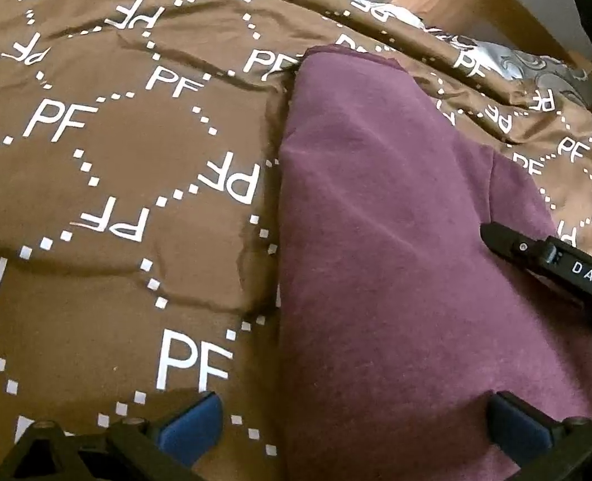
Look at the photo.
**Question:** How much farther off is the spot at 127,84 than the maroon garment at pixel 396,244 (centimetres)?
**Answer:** Around 4.2 cm deeper.

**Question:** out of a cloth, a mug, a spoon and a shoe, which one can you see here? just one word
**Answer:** cloth

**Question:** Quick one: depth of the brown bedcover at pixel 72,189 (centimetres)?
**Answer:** Around 16.2 cm.

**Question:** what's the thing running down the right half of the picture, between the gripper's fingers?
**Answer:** it's a piece of soft purple-maroon fabric that looks like a garment.

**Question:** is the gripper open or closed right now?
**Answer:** open

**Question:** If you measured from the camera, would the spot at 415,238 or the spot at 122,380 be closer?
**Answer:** the spot at 122,380

